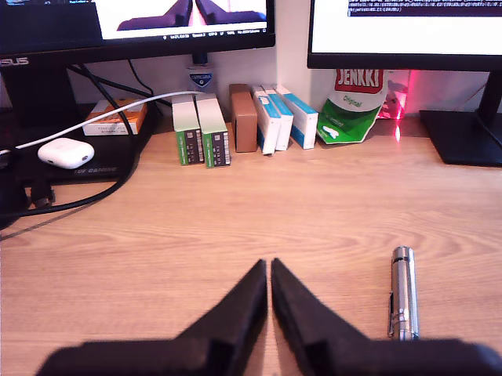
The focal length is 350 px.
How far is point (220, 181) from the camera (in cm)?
43.2
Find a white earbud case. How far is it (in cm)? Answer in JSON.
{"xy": [66, 153], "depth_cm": 41.6}
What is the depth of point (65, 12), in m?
0.392
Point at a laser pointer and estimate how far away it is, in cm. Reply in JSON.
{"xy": [403, 294], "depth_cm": 26.0}
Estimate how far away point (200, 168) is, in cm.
46.0
